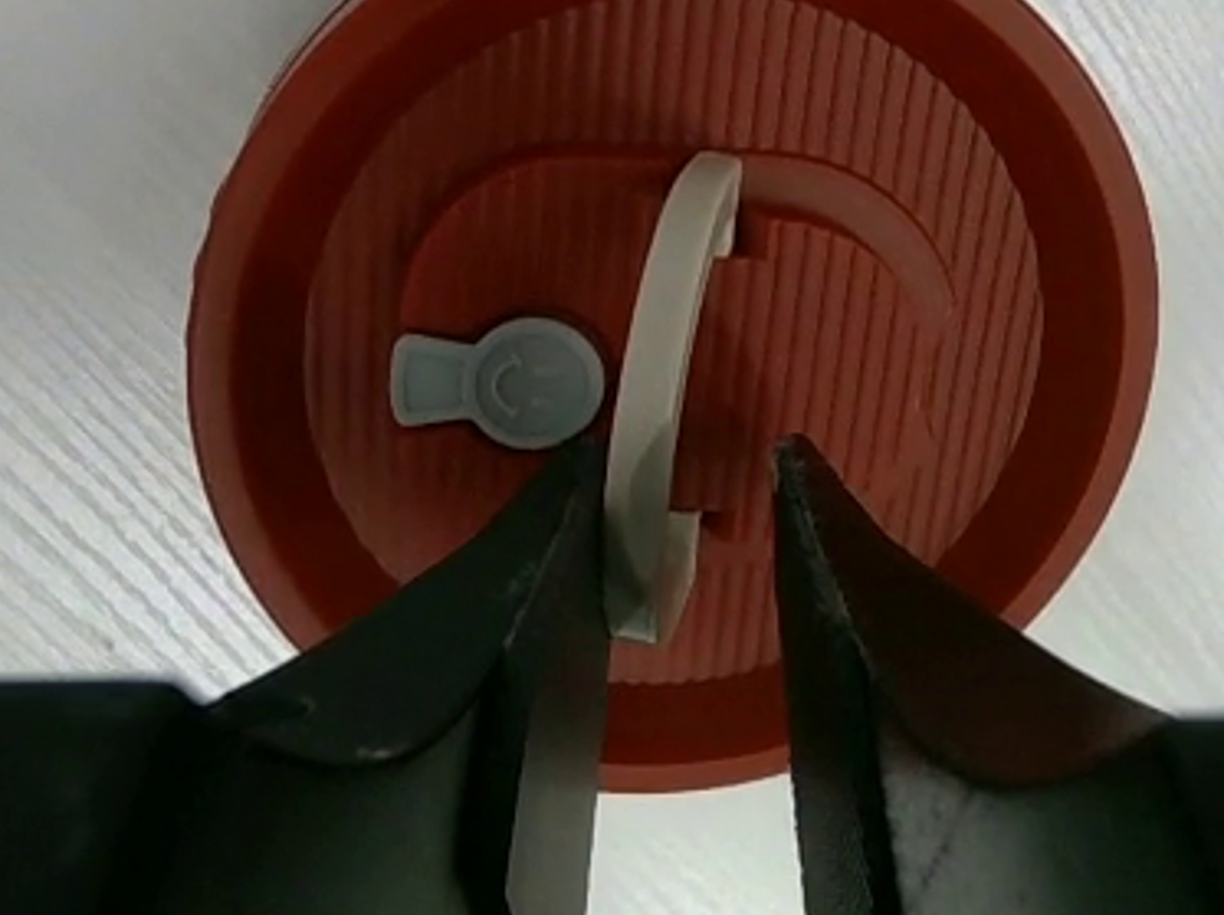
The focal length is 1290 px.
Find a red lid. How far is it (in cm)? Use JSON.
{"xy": [933, 300], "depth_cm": 16.0}
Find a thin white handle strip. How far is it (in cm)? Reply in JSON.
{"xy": [648, 539], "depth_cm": 13.0}
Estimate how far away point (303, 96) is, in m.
0.14
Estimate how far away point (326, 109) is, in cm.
14.1
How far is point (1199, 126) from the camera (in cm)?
22.6
